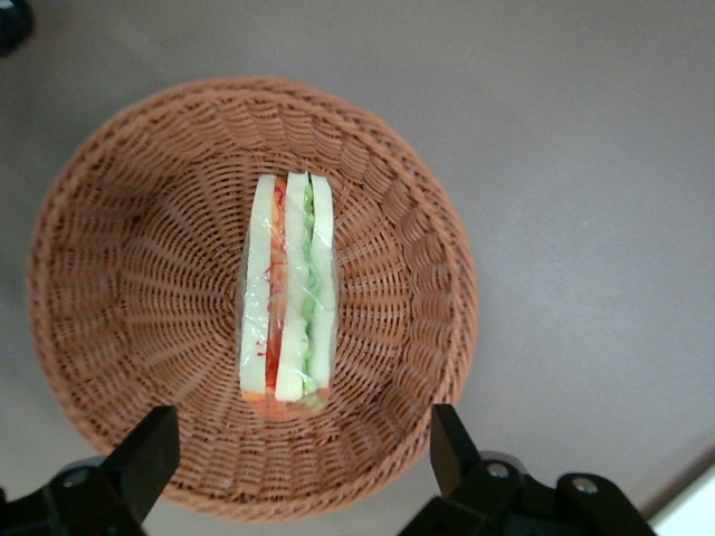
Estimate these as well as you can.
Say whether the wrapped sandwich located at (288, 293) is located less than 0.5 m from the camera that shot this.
yes
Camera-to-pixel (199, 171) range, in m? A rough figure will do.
0.30 m from the camera.
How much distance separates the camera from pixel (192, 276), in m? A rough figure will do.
Somewhere near 0.32 m.
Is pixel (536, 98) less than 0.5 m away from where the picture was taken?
yes
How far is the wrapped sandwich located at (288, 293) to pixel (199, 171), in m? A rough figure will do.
Close to 0.13 m.
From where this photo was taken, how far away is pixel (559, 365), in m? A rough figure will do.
0.33 m from the camera.
